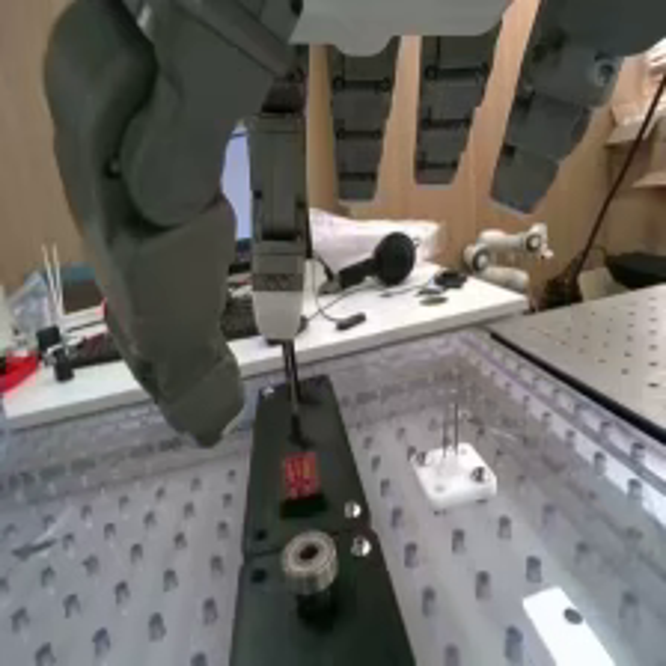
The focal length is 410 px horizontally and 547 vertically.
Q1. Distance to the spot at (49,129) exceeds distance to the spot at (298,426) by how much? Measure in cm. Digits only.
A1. 205.5

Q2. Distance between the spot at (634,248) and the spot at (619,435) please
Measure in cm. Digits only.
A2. 315.6

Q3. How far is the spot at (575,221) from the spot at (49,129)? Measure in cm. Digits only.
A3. 340.8

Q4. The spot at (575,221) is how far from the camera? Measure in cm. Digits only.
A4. 285.1

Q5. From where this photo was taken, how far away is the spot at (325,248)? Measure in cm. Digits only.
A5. 110.4

